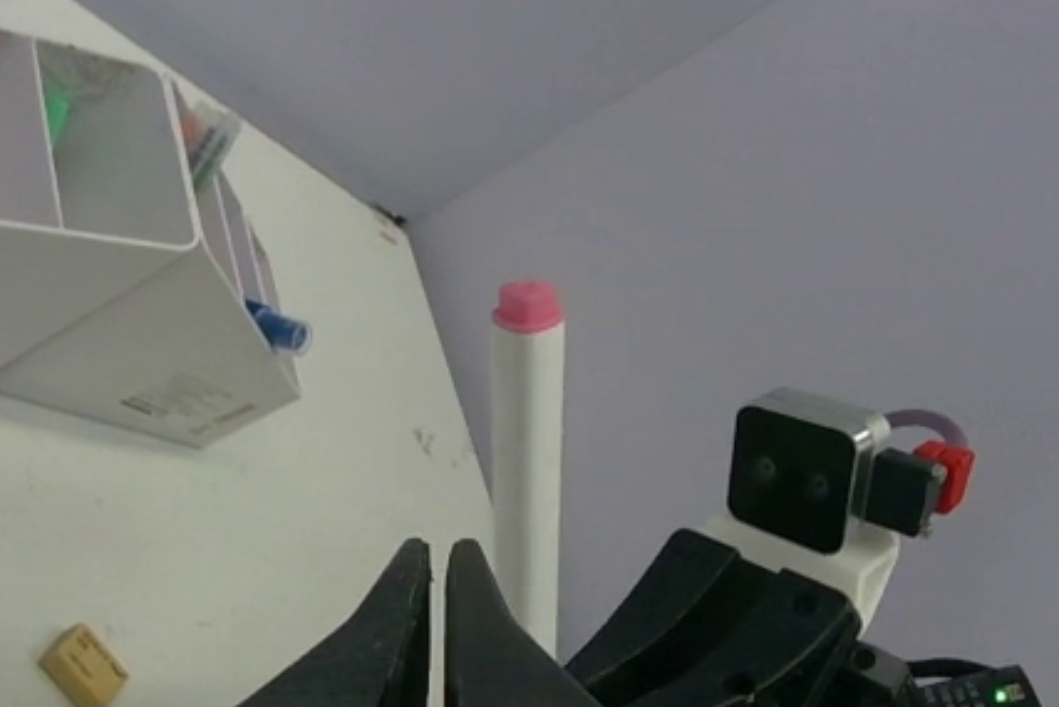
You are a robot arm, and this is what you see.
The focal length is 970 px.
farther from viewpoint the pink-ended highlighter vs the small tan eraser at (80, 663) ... the small tan eraser
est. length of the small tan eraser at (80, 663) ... 3.4 centimeters
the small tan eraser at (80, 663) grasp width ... 2.3 centimeters
